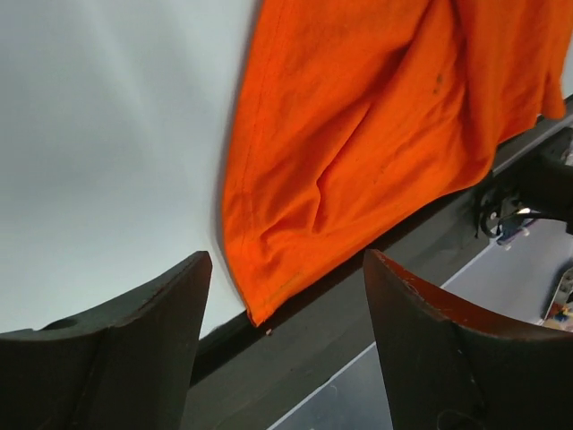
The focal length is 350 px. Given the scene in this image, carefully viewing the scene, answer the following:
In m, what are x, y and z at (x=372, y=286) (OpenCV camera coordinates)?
(0.033, 0.027, 0.139)

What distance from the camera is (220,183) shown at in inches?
8.49

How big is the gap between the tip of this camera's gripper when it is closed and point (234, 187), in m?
0.08

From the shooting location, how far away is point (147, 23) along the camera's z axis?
0.530 feet

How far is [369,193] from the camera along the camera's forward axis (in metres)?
0.29

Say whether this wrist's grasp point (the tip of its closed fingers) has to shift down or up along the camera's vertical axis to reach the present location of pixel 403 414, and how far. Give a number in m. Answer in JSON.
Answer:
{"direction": "down", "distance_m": 0.040}

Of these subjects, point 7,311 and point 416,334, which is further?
point 7,311

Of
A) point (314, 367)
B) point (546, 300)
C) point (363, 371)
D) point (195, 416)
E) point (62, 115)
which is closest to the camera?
point (62, 115)

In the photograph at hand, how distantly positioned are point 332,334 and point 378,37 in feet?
0.86

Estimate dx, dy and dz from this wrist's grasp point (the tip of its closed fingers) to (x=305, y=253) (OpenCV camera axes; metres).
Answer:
(0.015, 0.010, 0.129)

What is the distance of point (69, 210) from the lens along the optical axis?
0.17m

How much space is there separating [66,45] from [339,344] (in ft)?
1.08

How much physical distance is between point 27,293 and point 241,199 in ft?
0.41

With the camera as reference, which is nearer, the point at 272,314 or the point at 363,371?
the point at 272,314

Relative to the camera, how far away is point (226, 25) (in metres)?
0.18

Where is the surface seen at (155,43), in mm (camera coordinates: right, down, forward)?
(-65, -84, 167)

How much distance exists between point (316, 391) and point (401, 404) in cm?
29.8

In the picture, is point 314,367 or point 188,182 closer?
point 188,182

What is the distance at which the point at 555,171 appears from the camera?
40.0 centimetres

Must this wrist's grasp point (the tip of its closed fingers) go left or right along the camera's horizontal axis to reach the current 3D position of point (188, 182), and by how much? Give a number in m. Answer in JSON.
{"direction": "left", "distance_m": 0.057}

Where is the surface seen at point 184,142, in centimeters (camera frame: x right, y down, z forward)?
(-5.8, -4.2, 19.4)

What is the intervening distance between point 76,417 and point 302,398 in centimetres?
33.8

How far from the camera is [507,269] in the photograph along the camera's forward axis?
55.2 cm

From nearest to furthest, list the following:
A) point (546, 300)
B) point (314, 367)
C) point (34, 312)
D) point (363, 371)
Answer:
point (34, 312), point (314, 367), point (363, 371), point (546, 300)

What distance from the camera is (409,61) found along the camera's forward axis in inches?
9.83

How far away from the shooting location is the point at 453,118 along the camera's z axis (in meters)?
0.31

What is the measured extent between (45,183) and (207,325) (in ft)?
0.47
